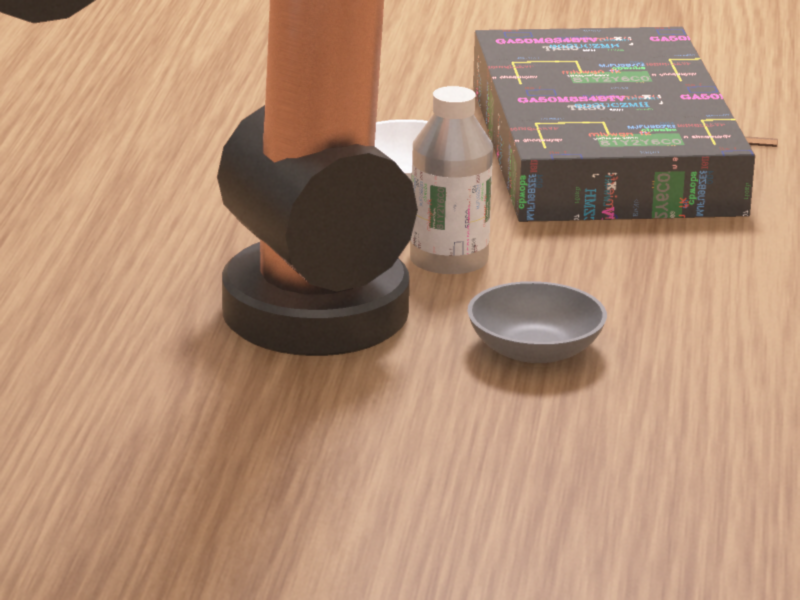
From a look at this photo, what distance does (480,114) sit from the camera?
212.7 centimetres

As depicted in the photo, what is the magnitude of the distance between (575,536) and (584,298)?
0.273m

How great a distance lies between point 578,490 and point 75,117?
2.286 ft

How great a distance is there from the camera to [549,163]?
1.917m

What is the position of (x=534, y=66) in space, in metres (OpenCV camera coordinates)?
(0.110, -0.190, 2.085)

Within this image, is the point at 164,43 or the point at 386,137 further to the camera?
the point at 164,43

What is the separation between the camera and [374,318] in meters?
1.735

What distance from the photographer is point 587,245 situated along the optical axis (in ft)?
6.241

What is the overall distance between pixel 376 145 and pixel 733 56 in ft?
1.333

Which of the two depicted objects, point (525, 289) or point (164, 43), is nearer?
point (525, 289)

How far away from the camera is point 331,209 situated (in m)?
1.694

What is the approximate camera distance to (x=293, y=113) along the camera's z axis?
5.539 ft

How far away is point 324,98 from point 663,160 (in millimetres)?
350

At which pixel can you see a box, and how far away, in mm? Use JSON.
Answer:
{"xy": [610, 125], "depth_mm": 1976}

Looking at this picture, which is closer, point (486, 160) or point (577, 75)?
point (486, 160)

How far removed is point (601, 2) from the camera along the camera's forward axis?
7.802ft

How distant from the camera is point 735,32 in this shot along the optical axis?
91.09 inches

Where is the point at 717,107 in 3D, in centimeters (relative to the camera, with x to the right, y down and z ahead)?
(25.0, -15.1, 201.3)
